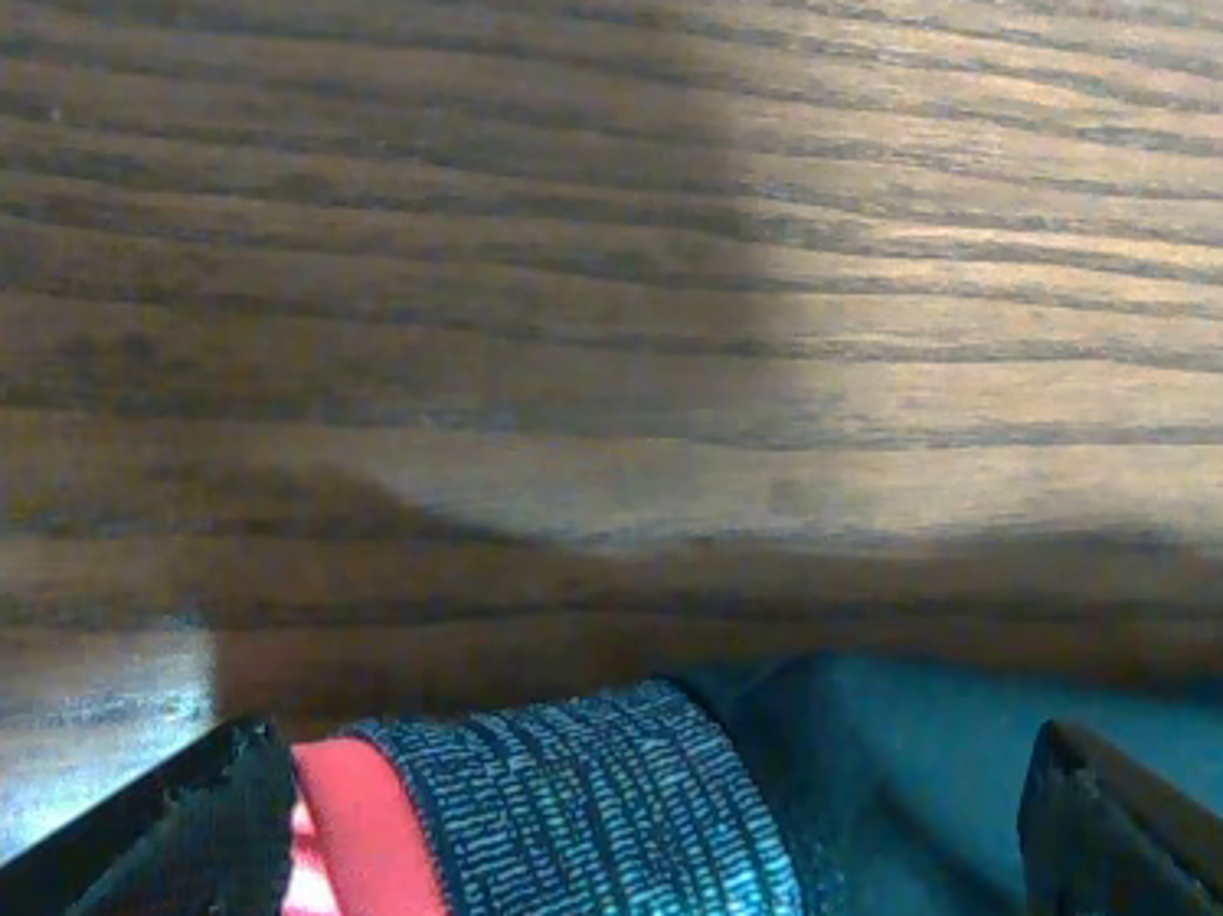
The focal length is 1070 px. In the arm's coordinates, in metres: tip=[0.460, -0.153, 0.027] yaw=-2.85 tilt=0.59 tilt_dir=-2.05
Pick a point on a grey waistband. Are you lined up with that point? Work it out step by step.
Grey waistband: pixel (616, 875)
Where the gripper would land: (562, 714)
Offset right in the image ≈ 0.002 m
Offset up in the image ≈ -0.012 m
Image right, in the arm's axes = (cos(yaw), sin(yaw)) = (cos(-2.85), sin(-2.85)) = (-0.958, -0.287)
Image up, in the arm's axes = (-sin(yaw), cos(yaw)) = (0.287, -0.958)
Move = offset right × image right + offset up × image up = 0.002 × (-0.958, -0.287) + (-0.012) × (0.287, -0.958) = (-0.005, 0.011) m
Target = tip + move = (0.460, -0.153) + (-0.005, 0.011) = (0.455, -0.142) m
Distance to move = √((-0.005)² + 0.011²) = 0.012 m
Lined up (within 0.02 m)? 0.012 < 0.02, so yes
